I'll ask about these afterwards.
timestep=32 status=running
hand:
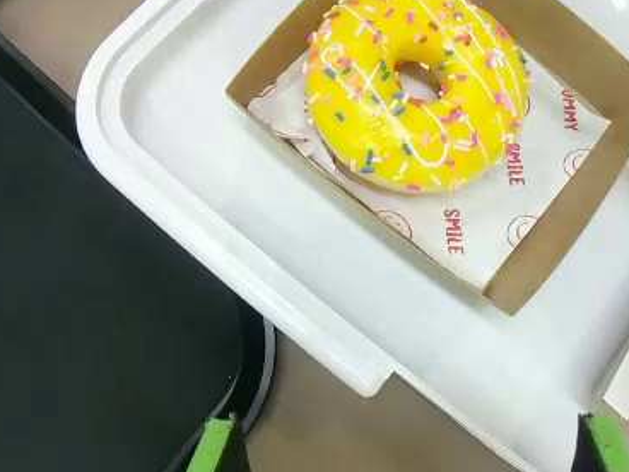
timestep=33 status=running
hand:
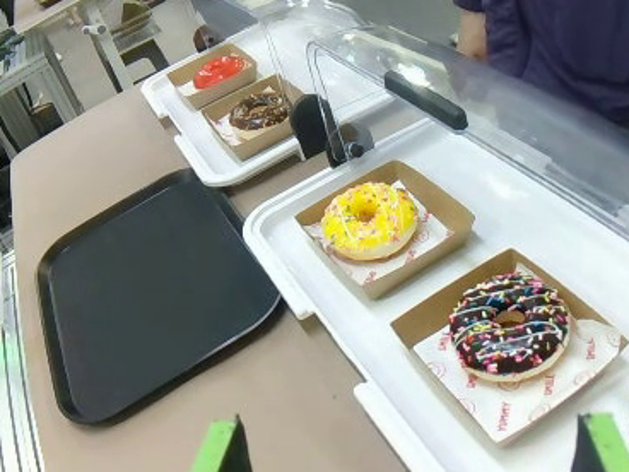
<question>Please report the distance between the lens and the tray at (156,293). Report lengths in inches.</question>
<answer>It's 26.2 in away.</answer>
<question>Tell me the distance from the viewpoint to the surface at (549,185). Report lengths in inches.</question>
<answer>The camera is 13.6 in from the surface at (549,185).</answer>
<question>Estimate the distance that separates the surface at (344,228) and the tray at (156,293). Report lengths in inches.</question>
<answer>Around 9.0 in.</answer>
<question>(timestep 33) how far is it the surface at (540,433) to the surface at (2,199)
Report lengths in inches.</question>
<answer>It comes to 95.7 in.</answer>
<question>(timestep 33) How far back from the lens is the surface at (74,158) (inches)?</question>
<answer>Roughly 39.2 in.</answer>
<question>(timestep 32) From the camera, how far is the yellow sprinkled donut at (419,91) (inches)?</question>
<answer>I'd estimate 10.0 in.</answer>
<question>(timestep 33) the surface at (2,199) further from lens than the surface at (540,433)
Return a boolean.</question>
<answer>true</answer>
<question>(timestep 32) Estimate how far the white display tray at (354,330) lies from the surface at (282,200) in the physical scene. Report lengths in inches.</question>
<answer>approx 2.4 in</answer>
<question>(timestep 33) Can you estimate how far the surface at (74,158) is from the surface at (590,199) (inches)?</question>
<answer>~35.0 in</answer>
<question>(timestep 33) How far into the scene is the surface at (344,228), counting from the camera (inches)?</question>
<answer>The camera is 23.3 in from the surface at (344,228).</answer>
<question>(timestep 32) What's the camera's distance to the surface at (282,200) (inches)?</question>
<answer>It's about 9.9 in away.</answer>
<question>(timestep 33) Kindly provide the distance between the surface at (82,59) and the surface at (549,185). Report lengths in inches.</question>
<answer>Roughly 150.7 in in a straight line.</answer>
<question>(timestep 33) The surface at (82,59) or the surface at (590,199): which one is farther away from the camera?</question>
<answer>The more distant is the surface at (82,59).</answer>
